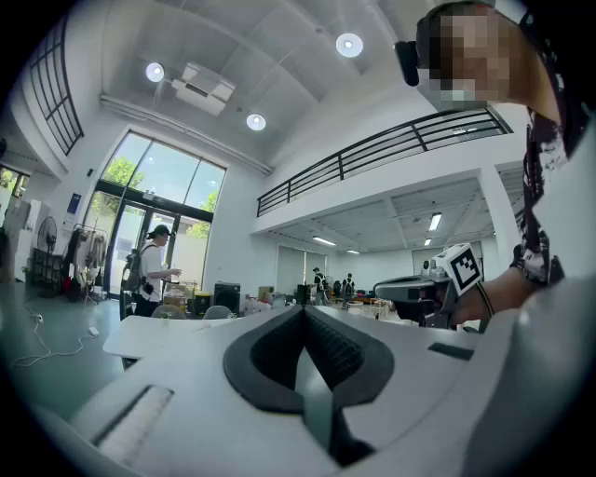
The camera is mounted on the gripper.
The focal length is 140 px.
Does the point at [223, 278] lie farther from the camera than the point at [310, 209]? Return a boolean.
true
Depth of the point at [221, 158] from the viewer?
4.05 meters
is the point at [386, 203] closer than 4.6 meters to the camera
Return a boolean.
true
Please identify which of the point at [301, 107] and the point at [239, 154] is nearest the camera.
the point at [301, 107]
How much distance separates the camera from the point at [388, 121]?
2.12 meters
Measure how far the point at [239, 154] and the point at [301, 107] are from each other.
2.52 meters
